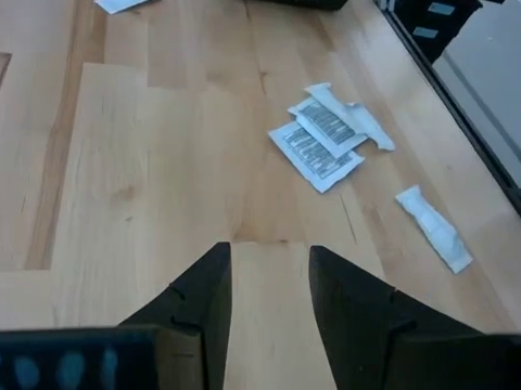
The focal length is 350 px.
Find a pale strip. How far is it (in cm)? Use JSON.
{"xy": [432, 225], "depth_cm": 23.4}
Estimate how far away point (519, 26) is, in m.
2.701
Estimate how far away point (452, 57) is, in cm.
224.4
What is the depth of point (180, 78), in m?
0.258
